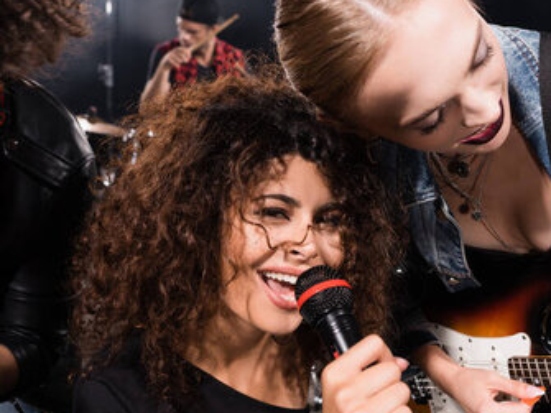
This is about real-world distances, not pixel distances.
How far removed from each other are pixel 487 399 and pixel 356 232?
0.50 meters

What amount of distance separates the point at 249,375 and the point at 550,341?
2.42ft

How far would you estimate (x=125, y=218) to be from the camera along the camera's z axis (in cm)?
159

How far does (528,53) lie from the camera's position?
149 cm

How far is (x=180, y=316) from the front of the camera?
1.52 meters

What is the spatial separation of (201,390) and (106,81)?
6548 mm

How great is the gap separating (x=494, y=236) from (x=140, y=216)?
83 cm

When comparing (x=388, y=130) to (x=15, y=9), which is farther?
(x=15, y=9)

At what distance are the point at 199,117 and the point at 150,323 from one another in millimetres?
463

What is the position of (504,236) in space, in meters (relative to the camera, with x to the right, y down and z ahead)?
(0.54, 0.07, 1.68)

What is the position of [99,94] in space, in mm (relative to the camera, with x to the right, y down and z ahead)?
(-1981, -1258, 7920)

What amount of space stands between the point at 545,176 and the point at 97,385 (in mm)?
1081

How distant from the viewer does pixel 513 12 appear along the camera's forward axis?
7.31 metres

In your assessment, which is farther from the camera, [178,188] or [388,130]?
[178,188]

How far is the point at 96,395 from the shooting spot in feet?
4.58

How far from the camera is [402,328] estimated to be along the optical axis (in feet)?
6.16

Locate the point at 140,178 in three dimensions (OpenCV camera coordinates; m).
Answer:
(-0.31, -0.06, 1.59)

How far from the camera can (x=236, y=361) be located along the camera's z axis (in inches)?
60.4

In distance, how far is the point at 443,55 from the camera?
1.16 metres

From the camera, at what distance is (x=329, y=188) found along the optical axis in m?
1.45

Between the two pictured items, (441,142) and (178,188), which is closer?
(441,142)
